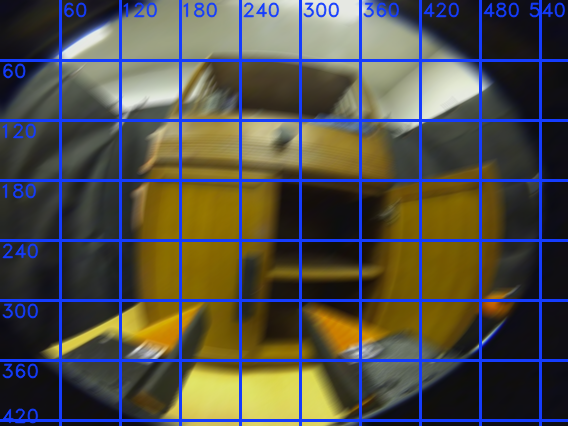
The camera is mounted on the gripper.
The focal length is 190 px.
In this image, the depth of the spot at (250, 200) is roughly 13.7 inches.
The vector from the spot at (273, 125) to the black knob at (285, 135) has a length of 2.7 inches.
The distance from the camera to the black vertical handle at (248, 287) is 11.6 inches.
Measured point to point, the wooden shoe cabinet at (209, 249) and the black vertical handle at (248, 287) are 4.3 inches apart.
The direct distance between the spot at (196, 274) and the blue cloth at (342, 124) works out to 20.3 inches.
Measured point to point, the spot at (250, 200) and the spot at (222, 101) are 20.2 inches apart.
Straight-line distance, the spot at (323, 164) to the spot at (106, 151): 47.8 inches.
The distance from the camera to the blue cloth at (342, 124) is 16.7 inches.
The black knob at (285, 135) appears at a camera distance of 13.1 inches.
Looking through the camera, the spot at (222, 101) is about 22.0 inches away.
